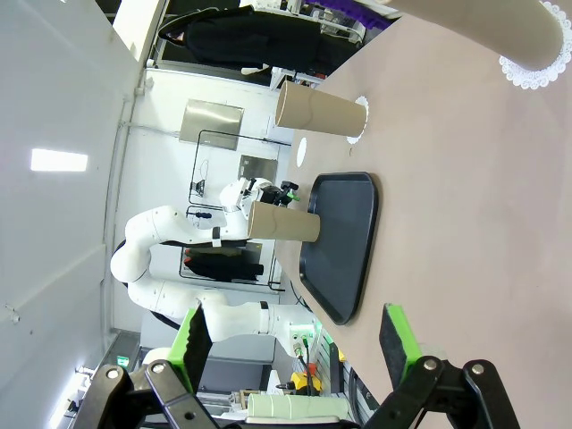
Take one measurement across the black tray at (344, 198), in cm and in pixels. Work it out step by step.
Real size ≈ 26.2 cm
Edge pixels: (326, 311), (349, 172)
Apparent size = √((349 − 326)² + (311 − 172)²) = 141 px
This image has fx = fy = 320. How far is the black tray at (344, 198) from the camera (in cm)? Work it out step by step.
Depth = focal length × real size / apparent size = 320 × 26.2 / 141 = 59.5 cm
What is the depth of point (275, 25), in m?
2.014
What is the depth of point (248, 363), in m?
4.670
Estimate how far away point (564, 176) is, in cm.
18.5
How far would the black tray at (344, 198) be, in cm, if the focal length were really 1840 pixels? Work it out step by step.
Depth = focal length × real size / apparent size = 1840 × 26.2 / 141 = 341.9 cm
